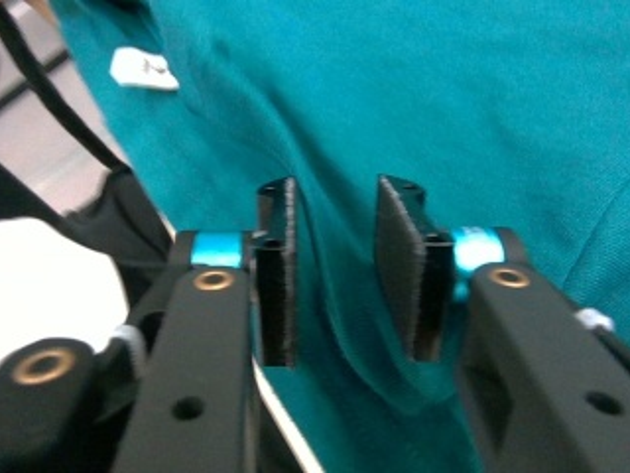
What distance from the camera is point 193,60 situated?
0.191 metres

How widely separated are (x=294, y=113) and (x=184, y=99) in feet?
0.198

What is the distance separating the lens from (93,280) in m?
0.264

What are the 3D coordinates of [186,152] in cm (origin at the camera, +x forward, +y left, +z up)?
(19.2, 5.8, 3.8)

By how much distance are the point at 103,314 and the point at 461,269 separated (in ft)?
0.752

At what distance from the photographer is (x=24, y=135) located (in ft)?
4.342

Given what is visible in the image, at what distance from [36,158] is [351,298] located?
4.690 ft

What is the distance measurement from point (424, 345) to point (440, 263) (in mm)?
20

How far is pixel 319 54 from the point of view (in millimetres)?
180

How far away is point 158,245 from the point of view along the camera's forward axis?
12.31 inches

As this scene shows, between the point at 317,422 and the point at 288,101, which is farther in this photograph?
the point at 288,101

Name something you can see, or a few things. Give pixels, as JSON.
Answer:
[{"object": "teal shirt", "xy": [495, 109]}]

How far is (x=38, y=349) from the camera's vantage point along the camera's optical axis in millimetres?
60

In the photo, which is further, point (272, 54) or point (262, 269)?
point (272, 54)

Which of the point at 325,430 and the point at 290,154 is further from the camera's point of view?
the point at 290,154

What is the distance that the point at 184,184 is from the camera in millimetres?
187

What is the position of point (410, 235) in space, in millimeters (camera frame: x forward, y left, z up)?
(90, -20, 0)

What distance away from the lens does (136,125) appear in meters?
0.201
